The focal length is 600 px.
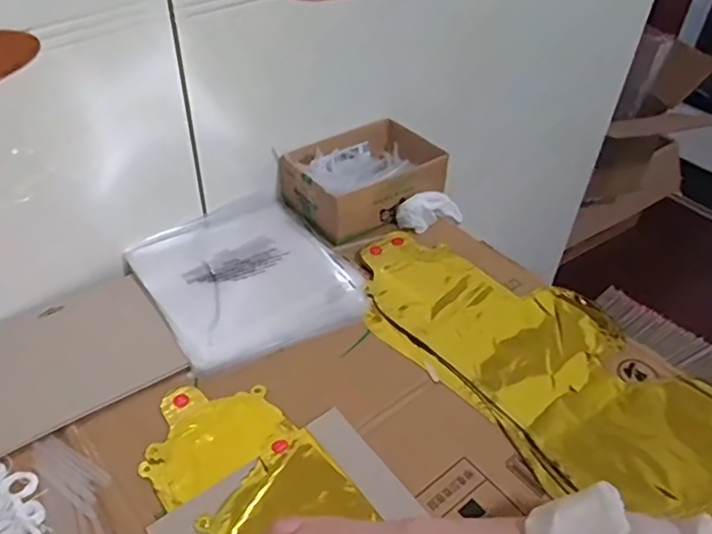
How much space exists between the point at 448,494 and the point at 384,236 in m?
0.340

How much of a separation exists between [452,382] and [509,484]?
0.371 ft

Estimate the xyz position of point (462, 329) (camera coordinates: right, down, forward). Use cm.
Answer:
(11.5, 6.9, 66.5)

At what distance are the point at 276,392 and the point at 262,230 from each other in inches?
9.32

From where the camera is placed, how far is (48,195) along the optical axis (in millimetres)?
650

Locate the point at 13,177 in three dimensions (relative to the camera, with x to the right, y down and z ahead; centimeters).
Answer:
(-37.1, -9.6, 62.6)

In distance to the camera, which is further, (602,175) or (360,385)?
(602,175)

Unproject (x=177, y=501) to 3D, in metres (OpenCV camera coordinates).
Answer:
(-0.149, 0.196, 0.491)

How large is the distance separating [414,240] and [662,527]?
425 mm

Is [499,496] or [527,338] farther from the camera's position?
[527,338]

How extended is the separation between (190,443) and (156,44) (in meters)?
0.421

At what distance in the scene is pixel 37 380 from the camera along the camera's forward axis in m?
0.572

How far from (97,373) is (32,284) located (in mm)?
148

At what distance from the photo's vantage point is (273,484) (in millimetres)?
503

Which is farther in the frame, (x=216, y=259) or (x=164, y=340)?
(x=216, y=259)

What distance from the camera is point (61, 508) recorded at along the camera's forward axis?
476 millimetres

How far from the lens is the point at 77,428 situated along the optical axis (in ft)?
1.759

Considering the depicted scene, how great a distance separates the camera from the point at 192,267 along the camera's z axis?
707mm

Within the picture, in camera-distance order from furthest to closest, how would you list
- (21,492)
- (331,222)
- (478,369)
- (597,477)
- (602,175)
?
(602,175), (331,222), (478,369), (597,477), (21,492)

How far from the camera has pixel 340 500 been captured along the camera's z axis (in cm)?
49.6

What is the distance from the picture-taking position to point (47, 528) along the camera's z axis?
46.3 centimetres

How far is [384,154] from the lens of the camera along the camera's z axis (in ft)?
2.848

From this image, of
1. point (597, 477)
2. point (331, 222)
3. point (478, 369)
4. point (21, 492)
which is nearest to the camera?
point (21, 492)
